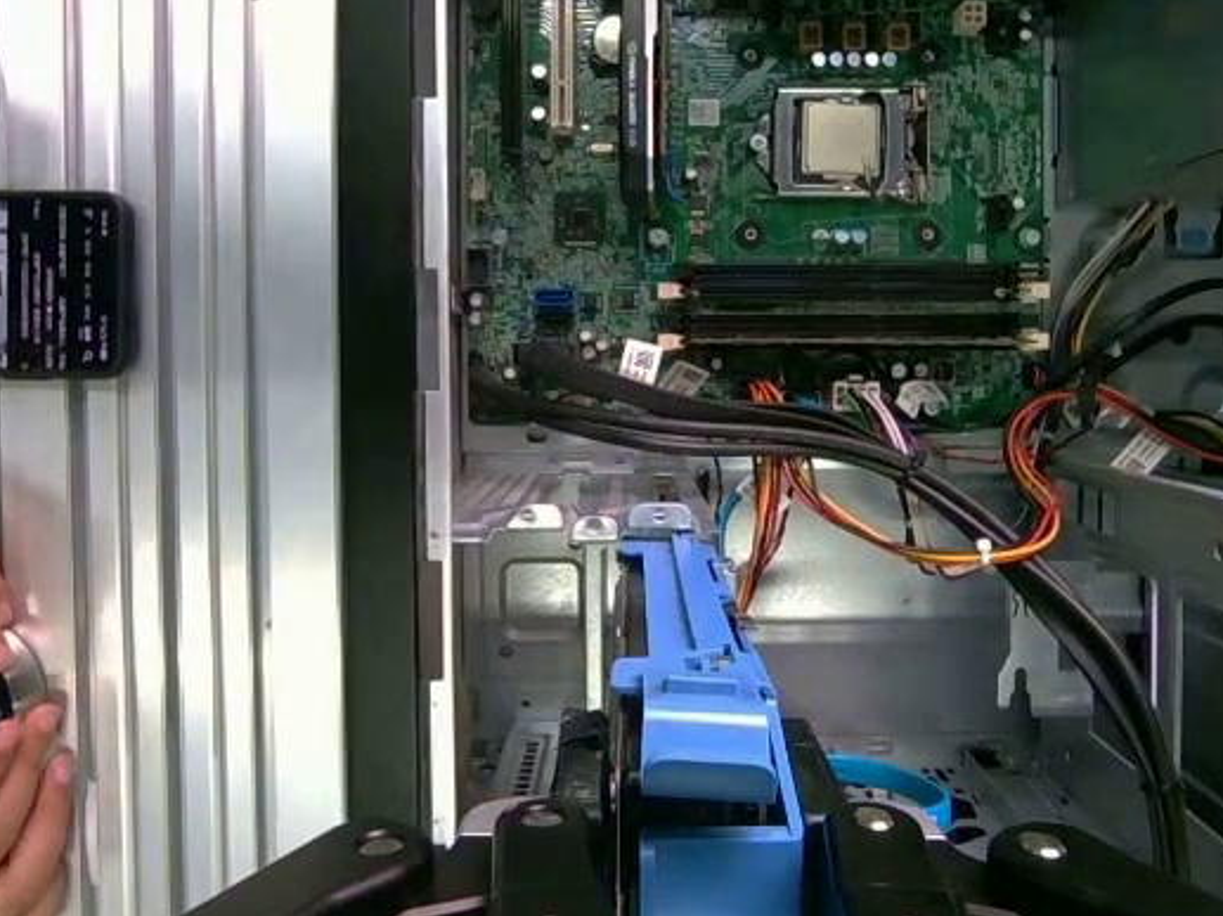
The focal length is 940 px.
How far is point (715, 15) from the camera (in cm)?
39.0
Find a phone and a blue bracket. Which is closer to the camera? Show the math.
Phone: at (1, 282), depth: about 39.6 cm
Blue bracket: at (710, 737), depth: about 12.4 cm
Depths: 12.4 < 39.6
Closer: blue bracket
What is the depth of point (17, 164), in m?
0.41
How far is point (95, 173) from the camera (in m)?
0.41
